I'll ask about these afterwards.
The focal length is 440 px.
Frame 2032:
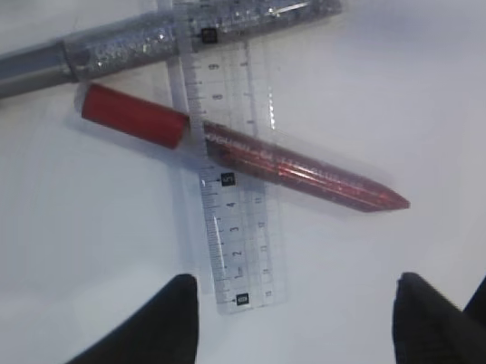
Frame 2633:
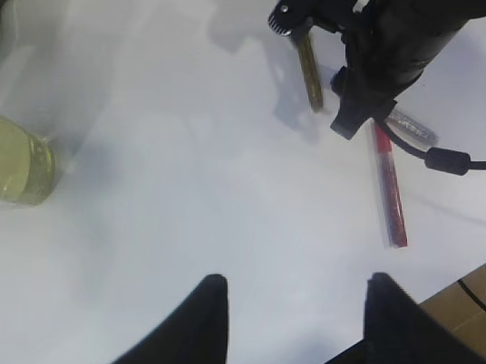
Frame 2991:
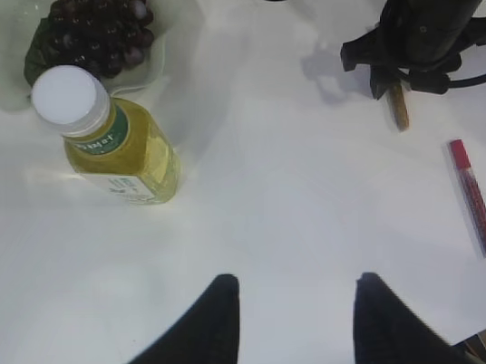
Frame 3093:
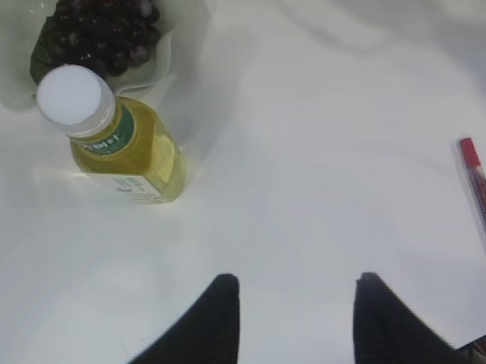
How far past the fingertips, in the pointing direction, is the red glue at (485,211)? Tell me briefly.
327 millimeters from the fingertips.
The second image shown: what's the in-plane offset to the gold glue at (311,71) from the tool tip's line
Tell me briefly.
17 millimeters to the right and 22 millimeters up, roughly.
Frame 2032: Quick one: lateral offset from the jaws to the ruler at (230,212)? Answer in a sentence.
I'd say 26 millimeters to the left.
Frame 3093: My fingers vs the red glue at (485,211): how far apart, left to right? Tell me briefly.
Maybe 200 millimeters to the right.
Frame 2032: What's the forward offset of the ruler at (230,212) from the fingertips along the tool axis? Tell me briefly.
About 62 millimeters, forward only.
